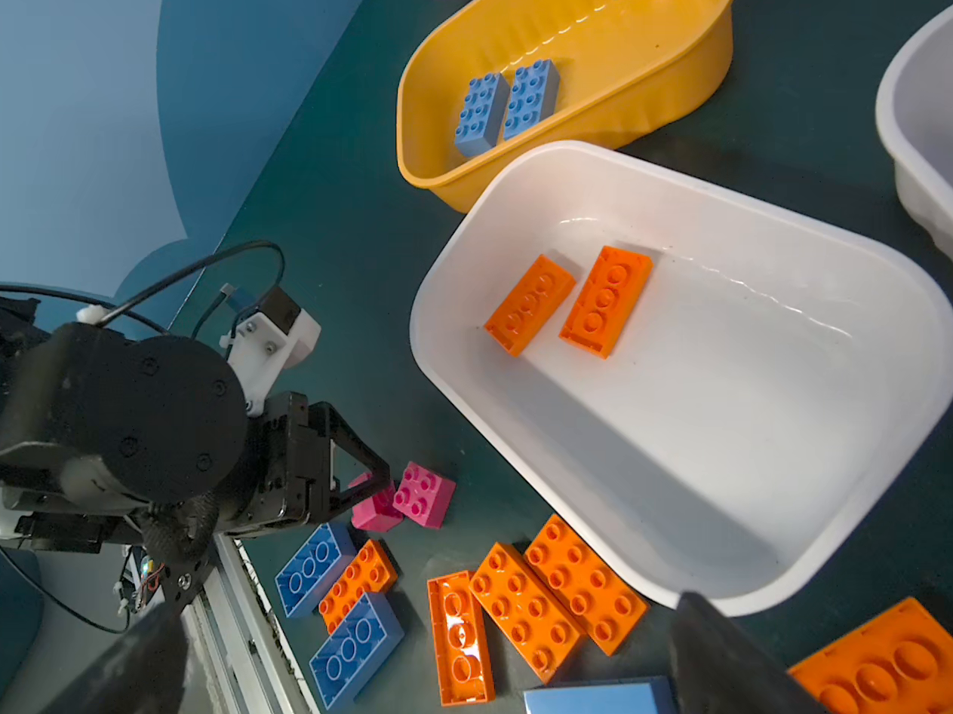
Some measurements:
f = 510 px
**Determine the physical width of the blue rectangular brick seen at <355, 649>. Tell me briefly.**
0.039 m or so.

**Next: the blue rectangular brick seen at <355, 649> or the yellow plastic tub, which is closer to the camera? Tell me briefly.**
The blue rectangular brick, by the look of it.

**Say the depth of the small pink brick seen at <379, 520>. Tell me briefly.**
0.359 m, roughly.

**How long is the blue rectangular brick seen at <355, 649> in reality? Answer in a sentence.**
It's about 0.074 m long.

